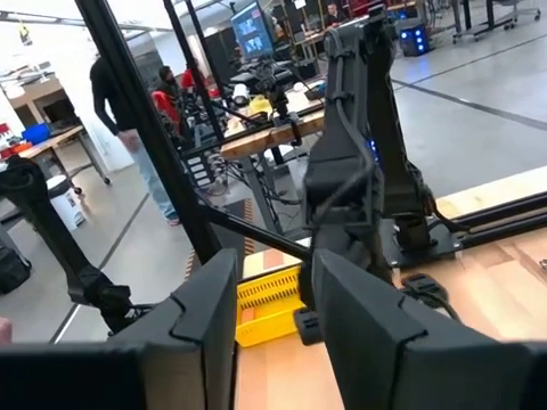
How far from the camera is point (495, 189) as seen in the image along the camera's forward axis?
802 millimetres

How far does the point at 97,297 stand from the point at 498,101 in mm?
3770

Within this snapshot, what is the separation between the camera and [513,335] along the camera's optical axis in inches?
19.86

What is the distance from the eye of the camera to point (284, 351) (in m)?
0.596

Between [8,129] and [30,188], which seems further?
[8,129]

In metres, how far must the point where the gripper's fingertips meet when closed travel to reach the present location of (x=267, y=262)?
0.735

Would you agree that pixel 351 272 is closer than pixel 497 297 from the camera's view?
Yes

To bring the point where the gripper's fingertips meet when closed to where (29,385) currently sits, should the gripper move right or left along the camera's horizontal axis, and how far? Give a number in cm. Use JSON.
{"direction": "left", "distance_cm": 2.4}

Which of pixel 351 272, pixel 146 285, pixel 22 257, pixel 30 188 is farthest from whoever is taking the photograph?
pixel 22 257

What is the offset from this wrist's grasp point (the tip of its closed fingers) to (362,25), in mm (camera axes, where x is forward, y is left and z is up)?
(360, -109, 242)

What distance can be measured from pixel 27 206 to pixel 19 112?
213.17 inches

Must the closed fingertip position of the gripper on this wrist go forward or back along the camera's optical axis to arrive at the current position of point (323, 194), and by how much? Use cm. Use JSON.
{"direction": "forward", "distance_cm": 29.3}

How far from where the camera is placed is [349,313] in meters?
0.081

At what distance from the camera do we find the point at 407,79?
508.6cm

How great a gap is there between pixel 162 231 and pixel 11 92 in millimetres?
3361

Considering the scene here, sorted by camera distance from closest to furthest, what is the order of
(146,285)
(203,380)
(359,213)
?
(203,380)
(359,213)
(146,285)

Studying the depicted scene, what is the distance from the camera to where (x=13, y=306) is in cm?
298.1

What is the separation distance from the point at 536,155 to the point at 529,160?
74 mm

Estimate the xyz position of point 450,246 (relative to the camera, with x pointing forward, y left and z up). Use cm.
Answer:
(66.0, -30.3, -7.2)

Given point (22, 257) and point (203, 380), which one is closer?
point (203, 380)

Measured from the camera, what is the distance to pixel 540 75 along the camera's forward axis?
3645mm

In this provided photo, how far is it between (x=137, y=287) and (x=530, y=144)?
2897 millimetres

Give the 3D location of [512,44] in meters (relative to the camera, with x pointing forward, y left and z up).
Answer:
(4.836, -2.979, 2.007)

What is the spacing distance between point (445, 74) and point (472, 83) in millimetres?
731

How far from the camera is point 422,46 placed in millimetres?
5900

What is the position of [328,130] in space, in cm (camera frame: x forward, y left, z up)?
(42.4, -6.1, 8.4)

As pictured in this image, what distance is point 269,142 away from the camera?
72.74 inches
